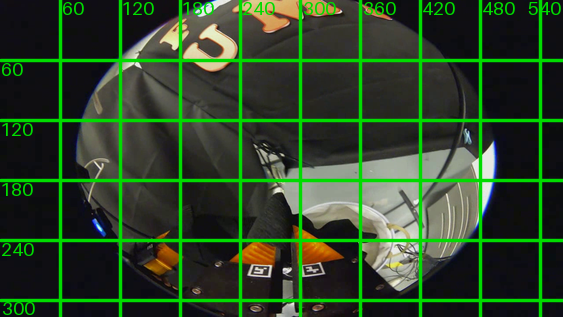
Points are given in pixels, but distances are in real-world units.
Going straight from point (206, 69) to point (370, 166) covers 1332 mm.
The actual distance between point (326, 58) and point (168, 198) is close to 1174 mm.
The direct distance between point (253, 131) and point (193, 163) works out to 483 mm.
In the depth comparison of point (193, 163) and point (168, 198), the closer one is point (168, 198).
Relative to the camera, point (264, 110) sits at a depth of 773 mm.
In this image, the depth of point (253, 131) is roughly 956 mm.
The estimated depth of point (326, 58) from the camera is 422 mm.
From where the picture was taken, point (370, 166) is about 943 mm away.
